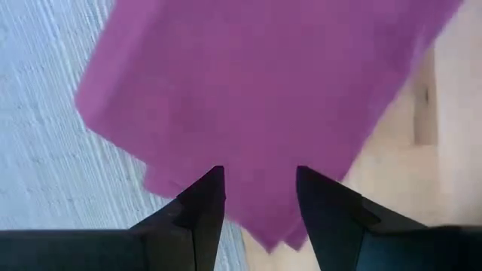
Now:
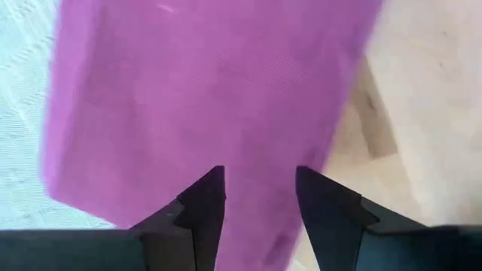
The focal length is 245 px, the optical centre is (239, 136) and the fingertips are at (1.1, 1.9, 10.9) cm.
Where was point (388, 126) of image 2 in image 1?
[436, 118]
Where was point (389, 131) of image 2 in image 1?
[435, 123]
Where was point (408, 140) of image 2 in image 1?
[449, 134]
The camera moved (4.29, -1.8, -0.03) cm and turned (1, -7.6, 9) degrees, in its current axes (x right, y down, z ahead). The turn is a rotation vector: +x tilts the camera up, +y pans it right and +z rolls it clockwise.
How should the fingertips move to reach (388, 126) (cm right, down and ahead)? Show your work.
Same point in image 1: (436, 118)
Lens distortion: small
With the camera's turn undone = (436, 118) rotated by (-1, 7.6, -9) degrees = (490, 83)
Disparity in x = 490 - 388 = 102 px
Pixels from centre = 490 - 239 = 251 px
Depth = (focal length · move right - pixels from centre · move ahead) / disparity = (245 · 4.29 - 251 · (-0.03)) / 102 = (1051.05 - (-7.53)) / 102 = 1058.58 / 102 = 10.4 cm
Right of the camera = (x - centre x) · depth / focal length = (388 - 239) · 10.4 / 245 = 6.3 cm
Down from the camera = (y - centre y) · depth / focal length = (126 - 136) · 10.4 / 245 = -0.4 cm
From the fingertips = (right, down, depth) - fingertips = (6.3, -0.4, 10.4) - (1.1, 1.9, 10.9) = (5.2, -2.3, -0.5) cm
Would the fingertips close on that exact spot? no
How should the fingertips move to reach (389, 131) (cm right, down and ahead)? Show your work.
Same point in image 1: (435, 123)
Lens distortion: small
With the camera's turn undone = (435, 123) rotated by (-1, 7.6, -9) degrees = (489, 89)
Disparity in x = 489 - 389 = 100 px
Pixels from centre = 489 - 239 = 250 px
Depth = (focal length · move right - pixels from centre · move ahead) / disparity = (245 · 4.29 - 250 · (-0.03)) / 100 = (1051.05 - (-7.5)) / 100 = 1058.55 / 100 = 10.6 cm
Right of the camera = (x - centre x) · depth / focal length = (389 - 239) · 10.6 / 245 = 6.5 cm
Down from the camera = (y - centre y) · depth / focal length = (131 - 136) · 10.6 / 245 = -0.2 cm
From the fingertips = (right, down, depth) - fingertips = (6.5, -0.2, 10.6) - (1.1, 1.9, 10.9) = (5.4, -2.1, -0.3) cm
Would the fingertips close on that exact spot? no
